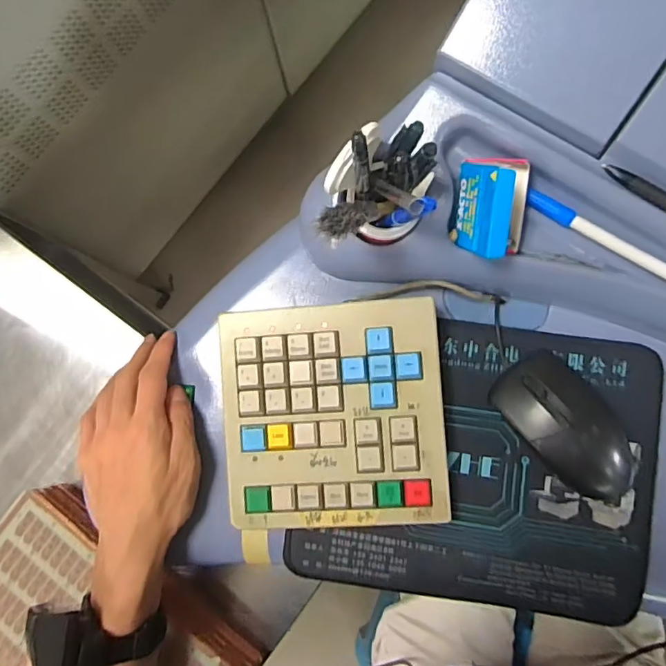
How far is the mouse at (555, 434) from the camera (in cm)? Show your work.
Edge pixels: (514, 363), (628, 491)
Actual span ≈ 11.9 cm
Span in the image = √((628 − 514)² + (491 − 363)²) = 171 px
Focal length ≈ 530 px
Depth = focal length × actual span ÷ span in the image = 530 × 11.9 ÷ 171 = 36.9 cm
